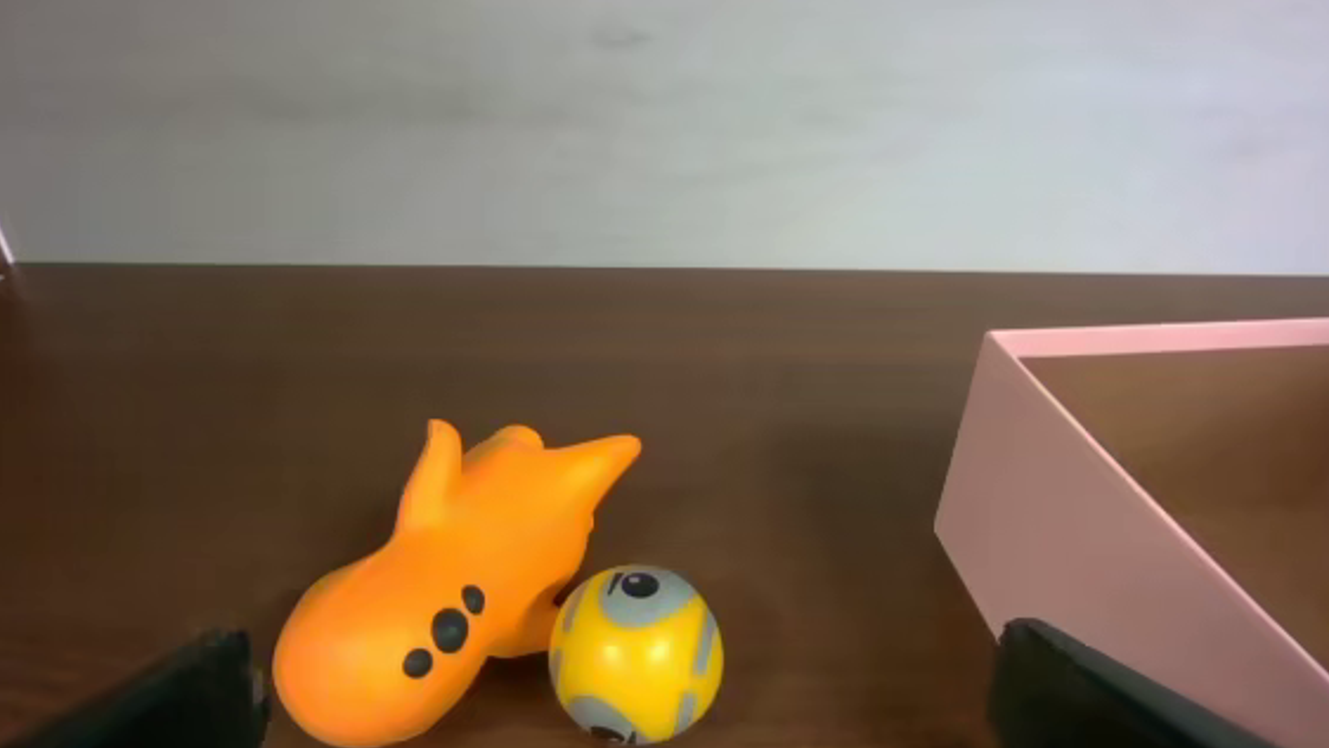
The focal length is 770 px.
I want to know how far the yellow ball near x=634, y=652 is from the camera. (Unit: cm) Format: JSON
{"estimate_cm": 23.4}
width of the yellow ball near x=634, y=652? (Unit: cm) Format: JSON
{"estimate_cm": 5.6}
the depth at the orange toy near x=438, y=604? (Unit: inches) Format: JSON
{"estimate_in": 9.8}
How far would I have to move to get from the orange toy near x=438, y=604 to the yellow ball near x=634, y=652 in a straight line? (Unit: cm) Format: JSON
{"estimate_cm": 6.6}
